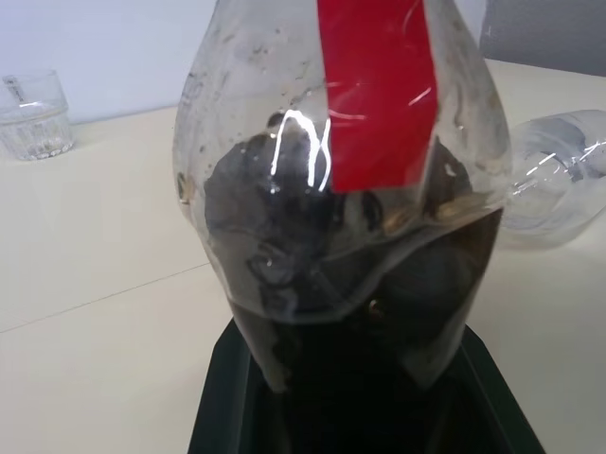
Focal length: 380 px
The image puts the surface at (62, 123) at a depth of 41.2 centimeters.
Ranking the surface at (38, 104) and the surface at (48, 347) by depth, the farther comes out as the surface at (38, 104).
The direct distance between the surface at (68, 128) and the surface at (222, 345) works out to 45.4 centimeters.
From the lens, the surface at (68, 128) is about 42.3 centimeters away.
